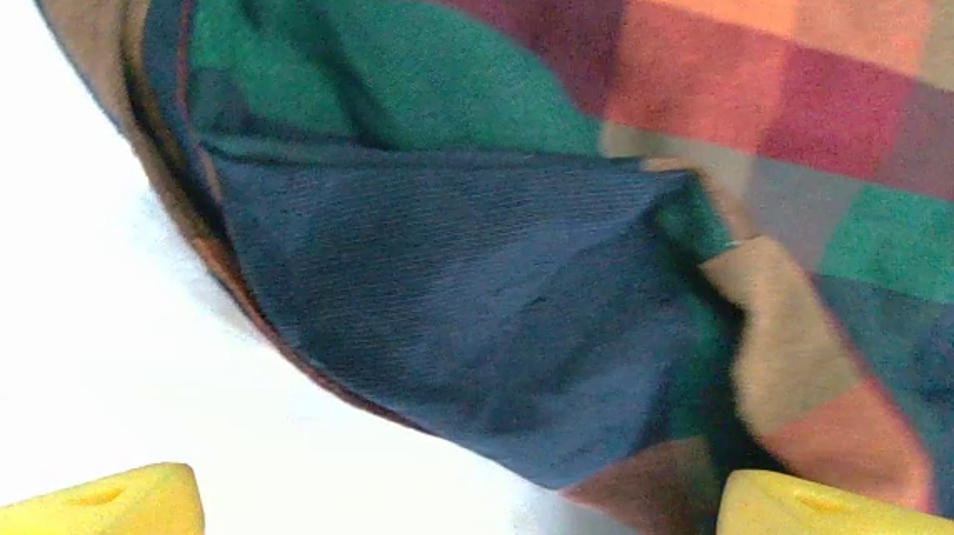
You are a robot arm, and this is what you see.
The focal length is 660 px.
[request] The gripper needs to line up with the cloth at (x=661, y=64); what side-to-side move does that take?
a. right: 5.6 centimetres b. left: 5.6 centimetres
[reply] a
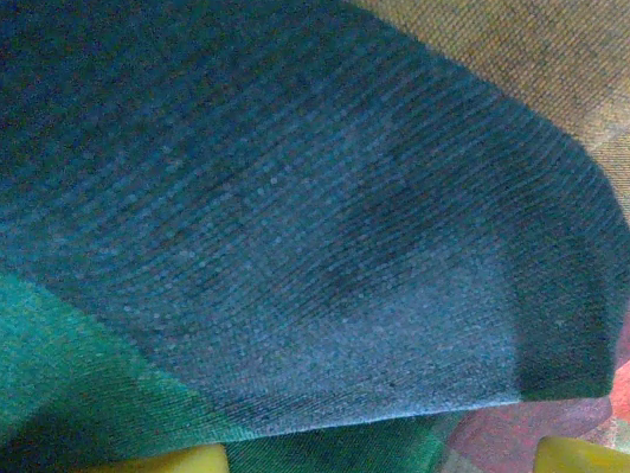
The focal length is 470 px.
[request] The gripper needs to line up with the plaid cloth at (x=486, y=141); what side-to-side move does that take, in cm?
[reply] right: 1.7 centimetres
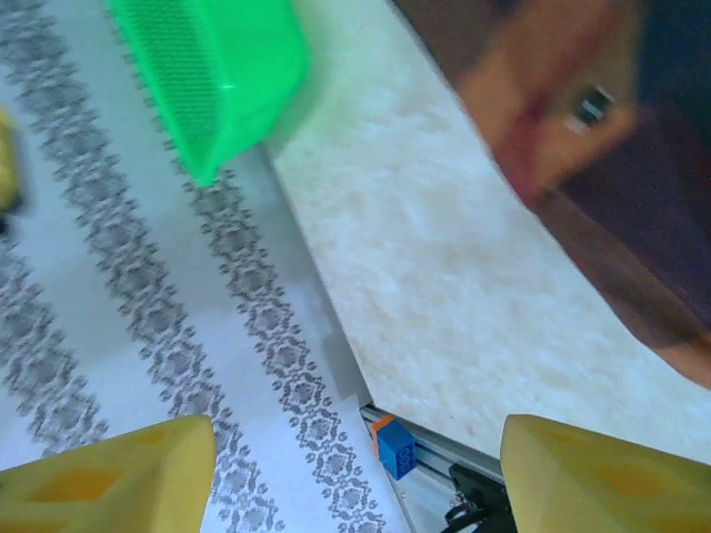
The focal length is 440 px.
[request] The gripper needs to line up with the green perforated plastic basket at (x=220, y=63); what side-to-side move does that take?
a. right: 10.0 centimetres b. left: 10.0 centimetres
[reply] b
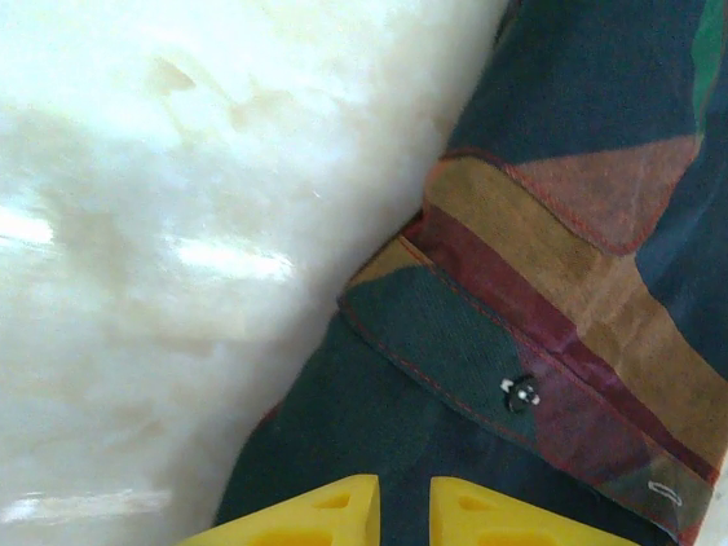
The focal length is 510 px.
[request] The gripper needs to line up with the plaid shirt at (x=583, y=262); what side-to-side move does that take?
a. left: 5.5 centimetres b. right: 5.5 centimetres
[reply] b
